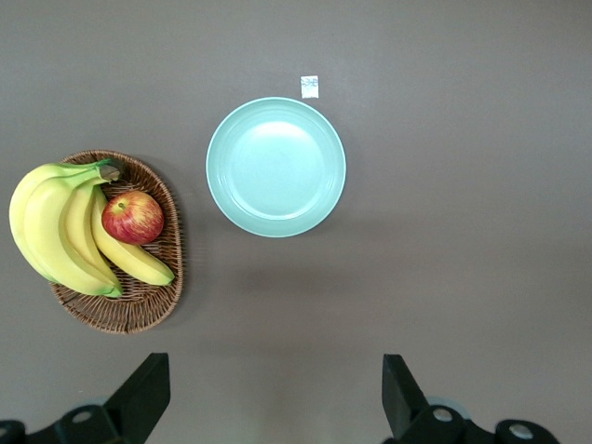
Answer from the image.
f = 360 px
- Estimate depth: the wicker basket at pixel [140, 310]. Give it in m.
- 0.566 m
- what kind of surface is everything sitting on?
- a plain grey surface
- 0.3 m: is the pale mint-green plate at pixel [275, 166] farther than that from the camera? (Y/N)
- Y
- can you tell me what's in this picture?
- a wicker basket holding bananas and a red apple sits next to an empty mint-green plate on a grey surface, with two black gripper fingers at the bottom edge.
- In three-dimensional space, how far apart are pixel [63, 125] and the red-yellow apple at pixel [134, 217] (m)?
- 0.192 m
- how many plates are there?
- there's just one plate.
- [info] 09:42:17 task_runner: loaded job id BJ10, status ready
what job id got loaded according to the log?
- job id BJ10
